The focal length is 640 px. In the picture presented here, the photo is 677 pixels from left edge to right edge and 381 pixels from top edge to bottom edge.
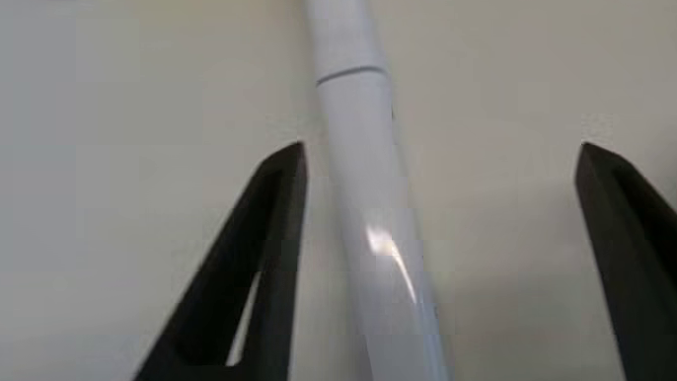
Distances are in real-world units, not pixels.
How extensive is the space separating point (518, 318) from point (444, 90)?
0.192 feet

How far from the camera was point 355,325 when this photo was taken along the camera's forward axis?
0.497 ft

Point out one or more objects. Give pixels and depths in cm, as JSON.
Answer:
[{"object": "black marker", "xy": [367, 225], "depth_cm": 14.3}]

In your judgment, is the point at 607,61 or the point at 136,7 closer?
the point at 607,61

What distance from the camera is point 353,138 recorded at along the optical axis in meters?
0.149

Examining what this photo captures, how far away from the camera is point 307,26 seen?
0.536 ft

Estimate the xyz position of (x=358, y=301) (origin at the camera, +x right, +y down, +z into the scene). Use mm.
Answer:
(5, 25, 143)

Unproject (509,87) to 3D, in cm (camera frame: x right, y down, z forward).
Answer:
(4.3, -2.6, 15.6)

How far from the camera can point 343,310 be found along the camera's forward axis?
0.153 meters

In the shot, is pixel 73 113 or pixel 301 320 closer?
pixel 301 320

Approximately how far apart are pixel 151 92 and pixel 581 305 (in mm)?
121

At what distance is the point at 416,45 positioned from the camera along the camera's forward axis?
16.2 cm

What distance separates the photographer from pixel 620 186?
11.3 cm

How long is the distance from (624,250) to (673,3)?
0.083m

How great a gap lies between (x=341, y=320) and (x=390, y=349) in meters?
0.019

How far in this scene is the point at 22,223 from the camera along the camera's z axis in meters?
0.172

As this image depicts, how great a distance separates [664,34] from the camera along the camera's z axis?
151 millimetres
